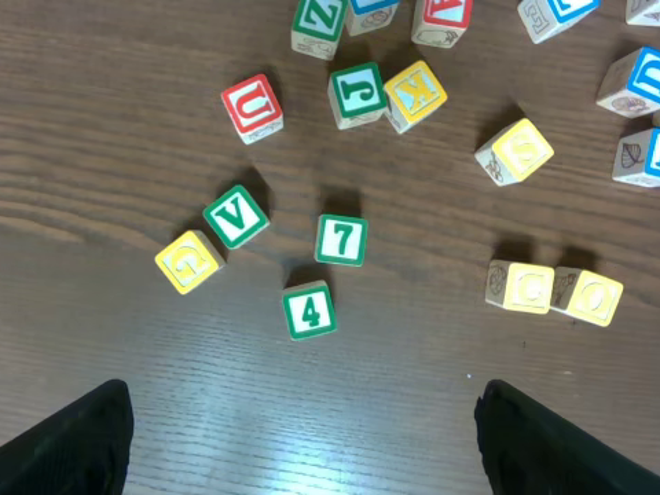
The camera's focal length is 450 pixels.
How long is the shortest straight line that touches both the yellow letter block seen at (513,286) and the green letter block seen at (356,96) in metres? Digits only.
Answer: 0.122
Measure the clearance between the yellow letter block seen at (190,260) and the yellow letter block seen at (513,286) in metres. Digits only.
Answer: 0.178
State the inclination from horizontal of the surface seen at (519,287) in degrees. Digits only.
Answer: 1
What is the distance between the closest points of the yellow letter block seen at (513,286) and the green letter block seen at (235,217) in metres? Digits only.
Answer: 0.150
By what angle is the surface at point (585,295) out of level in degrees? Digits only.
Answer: 1
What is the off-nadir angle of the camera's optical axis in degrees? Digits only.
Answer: 5
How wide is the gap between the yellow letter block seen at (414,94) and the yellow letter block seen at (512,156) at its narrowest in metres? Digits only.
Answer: 0.038
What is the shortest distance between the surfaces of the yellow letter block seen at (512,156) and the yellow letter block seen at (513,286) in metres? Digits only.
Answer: 0.049
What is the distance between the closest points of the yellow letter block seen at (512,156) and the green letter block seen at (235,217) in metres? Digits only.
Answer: 0.142
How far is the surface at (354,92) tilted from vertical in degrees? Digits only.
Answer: 89
